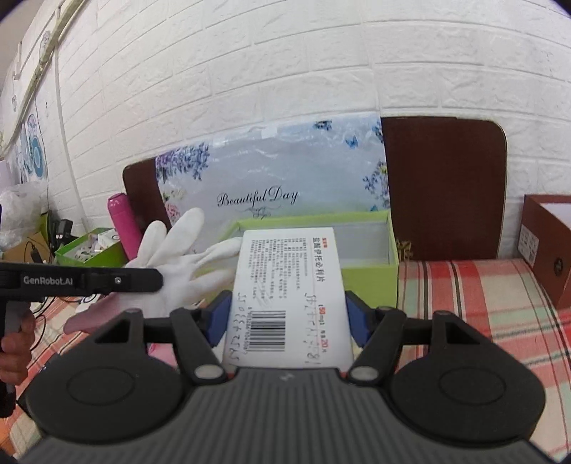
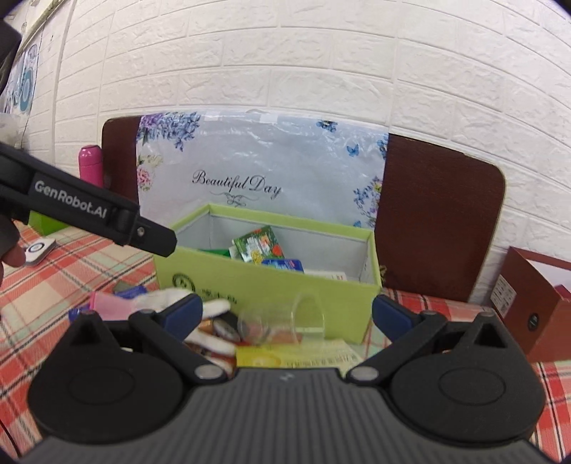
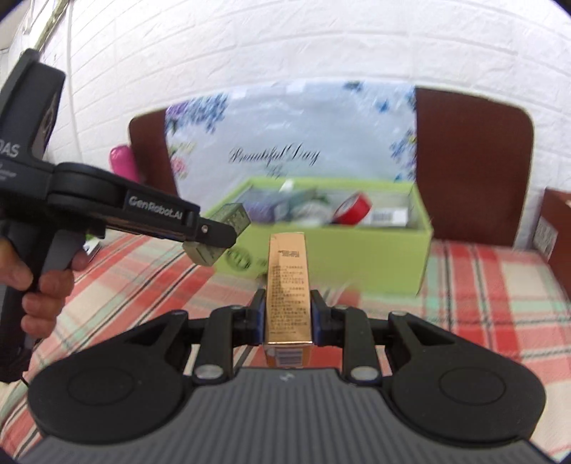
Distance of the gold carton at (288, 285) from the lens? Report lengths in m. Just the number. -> 0.127
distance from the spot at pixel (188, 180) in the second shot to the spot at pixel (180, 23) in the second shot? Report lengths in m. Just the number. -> 0.347
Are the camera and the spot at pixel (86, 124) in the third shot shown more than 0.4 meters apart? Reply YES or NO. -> YES.
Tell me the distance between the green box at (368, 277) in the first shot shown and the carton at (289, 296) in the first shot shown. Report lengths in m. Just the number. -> 0.182
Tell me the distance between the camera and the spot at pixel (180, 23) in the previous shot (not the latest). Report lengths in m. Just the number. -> 0.390
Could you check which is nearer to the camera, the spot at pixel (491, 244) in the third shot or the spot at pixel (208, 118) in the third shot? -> spot at pixel (491, 244) in the third shot
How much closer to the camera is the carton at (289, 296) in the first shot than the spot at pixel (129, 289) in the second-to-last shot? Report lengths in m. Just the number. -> 0.147
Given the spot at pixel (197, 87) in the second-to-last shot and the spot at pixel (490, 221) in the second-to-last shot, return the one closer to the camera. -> spot at pixel (490, 221) in the second-to-last shot
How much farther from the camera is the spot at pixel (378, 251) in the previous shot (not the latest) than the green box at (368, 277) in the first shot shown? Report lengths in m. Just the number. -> 0.119
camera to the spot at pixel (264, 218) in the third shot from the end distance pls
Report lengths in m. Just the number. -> 0.477
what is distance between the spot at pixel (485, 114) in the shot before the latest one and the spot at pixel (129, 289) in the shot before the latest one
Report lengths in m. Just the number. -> 0.573
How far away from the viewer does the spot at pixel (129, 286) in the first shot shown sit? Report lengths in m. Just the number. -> 0.143
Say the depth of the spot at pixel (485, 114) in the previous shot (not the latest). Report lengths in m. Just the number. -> 0.303
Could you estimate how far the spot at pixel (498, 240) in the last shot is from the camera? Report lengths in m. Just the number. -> 0.350
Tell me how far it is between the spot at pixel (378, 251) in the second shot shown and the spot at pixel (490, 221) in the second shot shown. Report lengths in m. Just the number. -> 0.201
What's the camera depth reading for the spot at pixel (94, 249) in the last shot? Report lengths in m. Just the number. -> 0.440
